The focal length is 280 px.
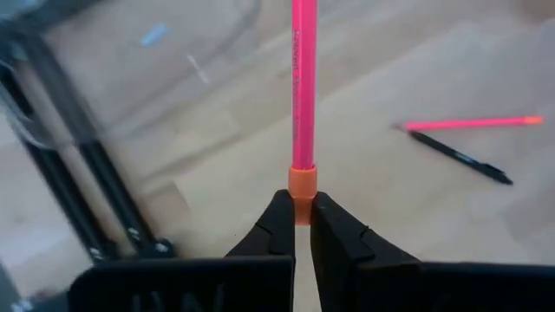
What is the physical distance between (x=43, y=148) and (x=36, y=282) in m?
0.18

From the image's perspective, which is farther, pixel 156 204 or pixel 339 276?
pixel 156 204

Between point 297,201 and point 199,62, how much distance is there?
0.31 meters

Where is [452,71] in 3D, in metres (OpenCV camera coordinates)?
(0.218, -0.111, 0.352)

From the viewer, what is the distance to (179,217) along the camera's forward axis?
36.5cm

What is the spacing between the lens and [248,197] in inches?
14.28

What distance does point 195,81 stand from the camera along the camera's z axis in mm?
357

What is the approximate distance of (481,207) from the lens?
1.180 feet

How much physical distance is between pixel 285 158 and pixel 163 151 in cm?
15.8

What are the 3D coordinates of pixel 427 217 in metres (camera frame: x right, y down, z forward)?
(0.190, 0.077, 0.361)

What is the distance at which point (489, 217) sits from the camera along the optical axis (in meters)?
0.36

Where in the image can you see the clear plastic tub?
[130,78]

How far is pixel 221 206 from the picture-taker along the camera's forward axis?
36.3 cm

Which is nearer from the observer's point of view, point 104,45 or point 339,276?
point 339,276

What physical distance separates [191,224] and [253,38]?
25.2 centimetres

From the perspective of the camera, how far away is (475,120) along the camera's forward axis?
35.5cm

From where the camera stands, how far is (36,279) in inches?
14.46
